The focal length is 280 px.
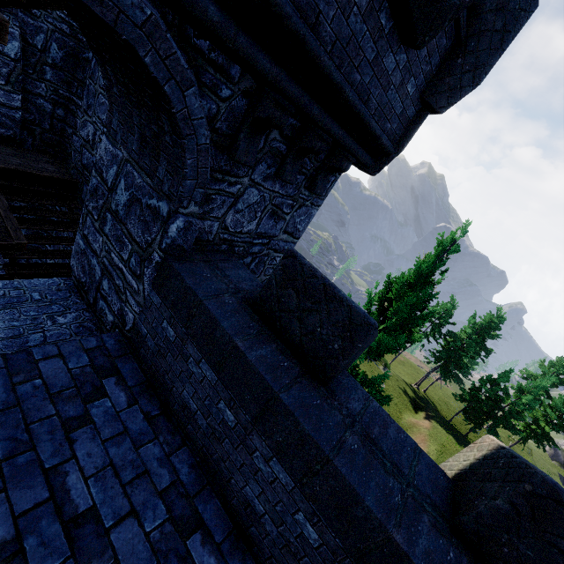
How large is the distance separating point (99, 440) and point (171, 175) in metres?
3.13

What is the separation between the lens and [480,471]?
9.41 ft

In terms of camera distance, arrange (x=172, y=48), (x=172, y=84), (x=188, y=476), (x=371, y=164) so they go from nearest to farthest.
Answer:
(x=172, y=48) → (x=172, y=84) → (x=188, y=476) → (x=371, y=164)

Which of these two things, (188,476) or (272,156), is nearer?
(188,476)

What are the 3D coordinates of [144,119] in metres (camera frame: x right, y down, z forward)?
(-1.63, -1.93, 3.36)

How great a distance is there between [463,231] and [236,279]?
7.25m

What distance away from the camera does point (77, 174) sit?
8.48 m

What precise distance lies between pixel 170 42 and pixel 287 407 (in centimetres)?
330

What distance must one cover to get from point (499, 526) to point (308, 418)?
1755 millimetres

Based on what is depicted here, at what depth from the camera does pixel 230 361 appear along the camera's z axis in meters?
3.11

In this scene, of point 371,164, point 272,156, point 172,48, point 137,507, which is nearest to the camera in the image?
point 172,48

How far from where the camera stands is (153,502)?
297 centimetres

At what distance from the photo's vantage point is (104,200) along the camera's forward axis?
4.37 metres

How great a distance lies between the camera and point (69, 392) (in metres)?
3.38

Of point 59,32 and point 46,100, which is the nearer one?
point 59,32

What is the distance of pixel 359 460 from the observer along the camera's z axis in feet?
8.63

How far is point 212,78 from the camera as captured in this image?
275 cm

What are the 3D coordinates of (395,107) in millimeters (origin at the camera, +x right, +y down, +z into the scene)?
(1760, -2705, 4383)

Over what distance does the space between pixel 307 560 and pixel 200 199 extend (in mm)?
4004

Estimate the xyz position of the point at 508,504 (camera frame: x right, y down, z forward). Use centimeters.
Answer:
(186, 182, 231)

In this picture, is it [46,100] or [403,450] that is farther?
[46,100]

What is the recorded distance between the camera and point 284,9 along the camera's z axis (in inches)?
87.6

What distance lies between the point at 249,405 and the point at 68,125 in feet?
33.3
